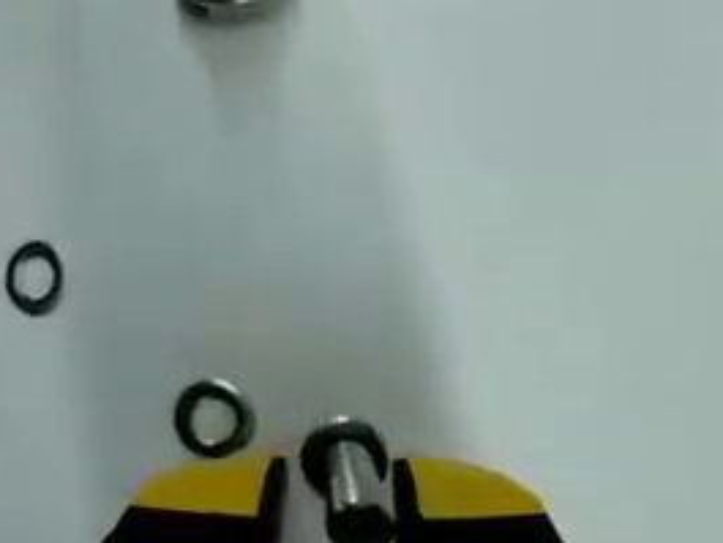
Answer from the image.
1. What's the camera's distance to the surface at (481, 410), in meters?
The surface at (481, 410) sits about 0.135 m away.
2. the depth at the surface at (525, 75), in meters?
It's about 0.149 m away.
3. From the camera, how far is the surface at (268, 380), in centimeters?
Looks like 13.3 cm.
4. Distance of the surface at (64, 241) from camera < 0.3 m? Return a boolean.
True
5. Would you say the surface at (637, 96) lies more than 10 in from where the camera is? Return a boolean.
False
